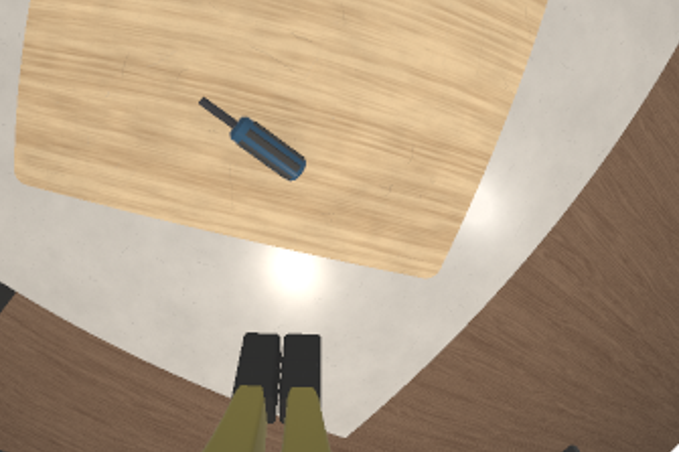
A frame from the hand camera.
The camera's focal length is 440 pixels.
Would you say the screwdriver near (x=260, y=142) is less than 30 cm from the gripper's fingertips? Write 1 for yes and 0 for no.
1
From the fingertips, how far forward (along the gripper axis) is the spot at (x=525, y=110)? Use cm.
27.4
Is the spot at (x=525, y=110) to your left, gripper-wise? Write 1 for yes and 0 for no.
0
